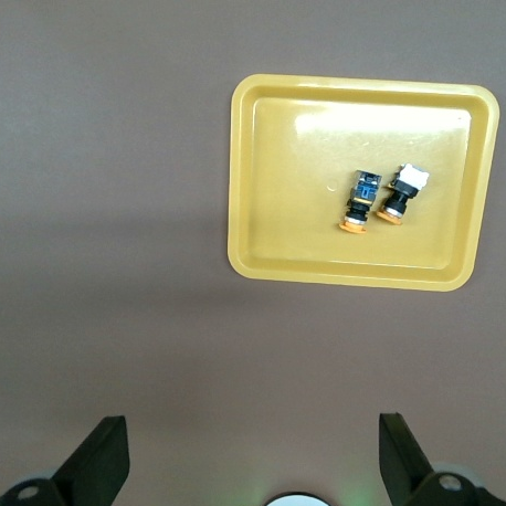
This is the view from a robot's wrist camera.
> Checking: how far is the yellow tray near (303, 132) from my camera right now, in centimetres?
The depth is 56.8 centimetres.
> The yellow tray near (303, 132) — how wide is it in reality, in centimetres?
33.1 centimetres wide.
